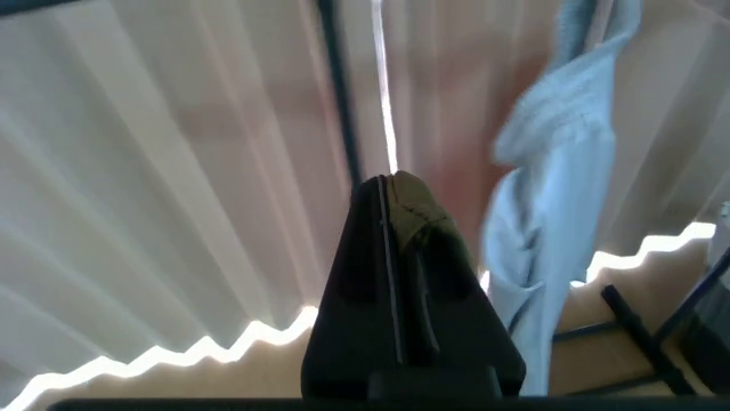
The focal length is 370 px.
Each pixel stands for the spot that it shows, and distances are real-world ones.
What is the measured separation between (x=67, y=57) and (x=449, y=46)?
0.576 meters

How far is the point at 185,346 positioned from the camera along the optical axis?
3.634 feet

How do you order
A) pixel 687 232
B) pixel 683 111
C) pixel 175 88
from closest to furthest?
pixel 175 88
pixel 683 111
pixel 687 232

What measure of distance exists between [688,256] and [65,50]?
163.7 centimetres

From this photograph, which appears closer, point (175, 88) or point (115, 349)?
point (175, 88)

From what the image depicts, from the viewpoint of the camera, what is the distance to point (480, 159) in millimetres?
789

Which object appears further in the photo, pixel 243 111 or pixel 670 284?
pixel 670 284

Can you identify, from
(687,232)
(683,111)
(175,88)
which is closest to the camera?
(175,88)

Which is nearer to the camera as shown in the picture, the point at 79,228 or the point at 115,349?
the point at 79,228

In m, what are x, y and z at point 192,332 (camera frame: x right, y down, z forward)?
(-0.481, 0.371, 1.063)

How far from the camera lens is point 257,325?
1096 mm

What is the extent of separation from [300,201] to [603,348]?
3.155 ft

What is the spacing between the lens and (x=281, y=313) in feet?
3.504

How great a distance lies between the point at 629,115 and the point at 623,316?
0.651m

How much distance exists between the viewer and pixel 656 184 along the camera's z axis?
92.8 cm

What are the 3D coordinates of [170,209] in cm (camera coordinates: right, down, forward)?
(-37.6, 1.1, 73.8)

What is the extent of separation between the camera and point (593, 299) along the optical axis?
45.25 inches

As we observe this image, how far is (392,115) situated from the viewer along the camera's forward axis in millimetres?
689

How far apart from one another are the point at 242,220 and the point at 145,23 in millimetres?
403

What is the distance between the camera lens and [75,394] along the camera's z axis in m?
1.140

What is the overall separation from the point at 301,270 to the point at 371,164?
1.149 feet

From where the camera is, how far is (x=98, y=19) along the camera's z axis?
0.504 metres

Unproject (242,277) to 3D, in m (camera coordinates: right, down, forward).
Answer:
(-0.293, 0.185, 0.927)
